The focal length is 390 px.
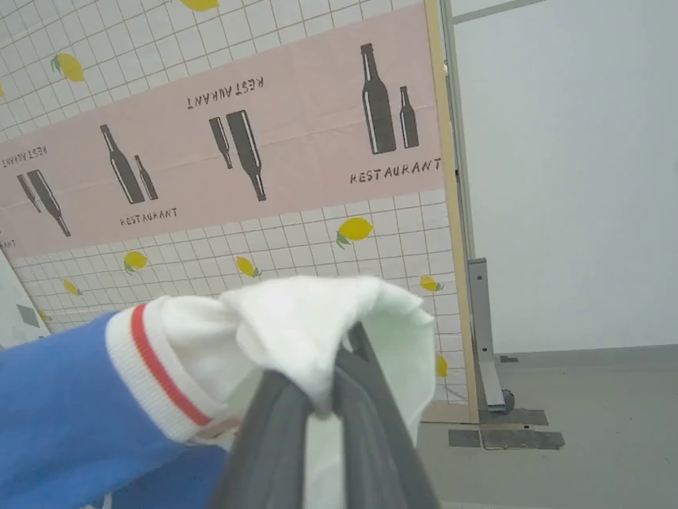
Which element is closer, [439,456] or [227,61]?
[227,61]

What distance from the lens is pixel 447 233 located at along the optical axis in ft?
2.62

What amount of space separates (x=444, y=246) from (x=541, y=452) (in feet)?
1.73

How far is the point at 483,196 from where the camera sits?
3.069 feet

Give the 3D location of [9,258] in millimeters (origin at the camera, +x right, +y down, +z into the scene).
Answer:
(-991, 10, 1086)

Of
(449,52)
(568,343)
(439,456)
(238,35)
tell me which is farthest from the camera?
(568,343)

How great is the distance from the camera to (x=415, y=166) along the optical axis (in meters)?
0.76

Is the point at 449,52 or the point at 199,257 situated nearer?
the point at 449,52

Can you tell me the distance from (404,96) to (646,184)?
573 millimetres

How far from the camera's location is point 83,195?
3.063ft

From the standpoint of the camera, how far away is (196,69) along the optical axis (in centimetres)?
75.5

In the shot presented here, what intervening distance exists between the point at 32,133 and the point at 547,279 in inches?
51.52

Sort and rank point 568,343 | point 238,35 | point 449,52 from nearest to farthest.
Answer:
point 238,35, point 449,52, point 568,343

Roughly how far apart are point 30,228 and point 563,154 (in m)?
1.36

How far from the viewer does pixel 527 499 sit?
30.93 inches

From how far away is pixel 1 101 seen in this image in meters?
0.86

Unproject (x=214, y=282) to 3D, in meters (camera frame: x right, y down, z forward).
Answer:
(-0.316, 0.072, 0.972)

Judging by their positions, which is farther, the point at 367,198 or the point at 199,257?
the point at 199,257

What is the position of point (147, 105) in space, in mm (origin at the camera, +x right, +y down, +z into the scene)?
(-405, -316, 804)

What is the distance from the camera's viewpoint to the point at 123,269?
3.314 ft

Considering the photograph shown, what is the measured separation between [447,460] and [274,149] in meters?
0.81

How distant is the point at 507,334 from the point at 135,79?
1087 millimetres

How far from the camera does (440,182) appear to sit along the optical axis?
29.92 inches
